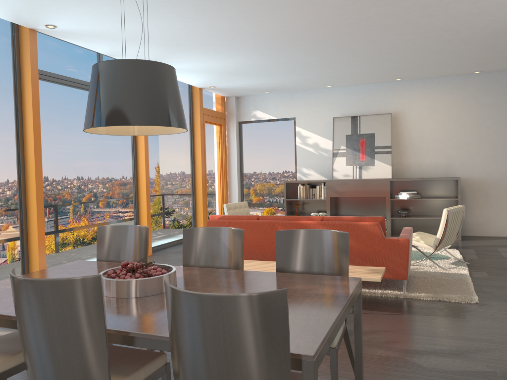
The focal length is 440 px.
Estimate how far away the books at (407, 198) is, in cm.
857.7
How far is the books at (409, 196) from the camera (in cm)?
857.6
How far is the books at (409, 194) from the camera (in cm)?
857.5
